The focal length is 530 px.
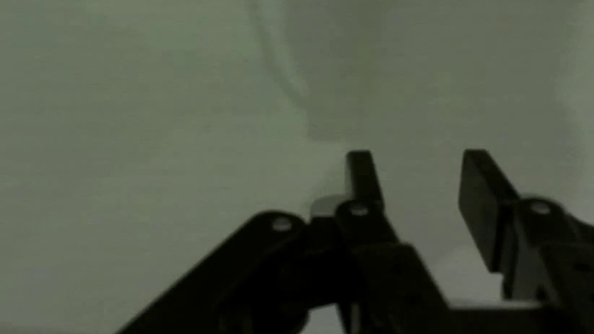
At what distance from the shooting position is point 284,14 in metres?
0.334

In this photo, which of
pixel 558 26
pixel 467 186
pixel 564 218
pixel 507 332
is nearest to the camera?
pixel 507 332

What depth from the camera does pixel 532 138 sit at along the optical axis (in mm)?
327

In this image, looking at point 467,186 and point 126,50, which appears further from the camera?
point 126,50

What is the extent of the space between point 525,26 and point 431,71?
0.065m

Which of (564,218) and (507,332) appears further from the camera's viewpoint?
(564,218)

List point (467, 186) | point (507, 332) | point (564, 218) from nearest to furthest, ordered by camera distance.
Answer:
point (507, 332)
point (564, 218)
point (467, 186)

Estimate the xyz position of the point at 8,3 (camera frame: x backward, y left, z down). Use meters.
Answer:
(-0.336, 0.180, -0.102)

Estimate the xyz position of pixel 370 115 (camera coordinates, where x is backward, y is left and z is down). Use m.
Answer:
(-0.335, -0.047, -0.033)

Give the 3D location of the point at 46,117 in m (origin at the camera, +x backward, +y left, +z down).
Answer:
(-0.346, 0.159, -0.032)

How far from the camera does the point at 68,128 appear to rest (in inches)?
13.67

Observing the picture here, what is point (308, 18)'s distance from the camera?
13.10 inches

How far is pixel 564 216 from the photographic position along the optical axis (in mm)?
125

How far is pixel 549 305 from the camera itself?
96 mm

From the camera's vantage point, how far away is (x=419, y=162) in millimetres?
337

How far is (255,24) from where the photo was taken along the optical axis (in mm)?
336

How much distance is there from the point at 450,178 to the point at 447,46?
84mm

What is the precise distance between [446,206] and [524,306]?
0.254 metres

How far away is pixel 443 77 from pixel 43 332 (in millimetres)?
321

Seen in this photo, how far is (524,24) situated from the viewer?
0.321m

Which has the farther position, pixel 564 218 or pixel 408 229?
pixel 408 229

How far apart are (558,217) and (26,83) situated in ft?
1.071

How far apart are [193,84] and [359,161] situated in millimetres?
208
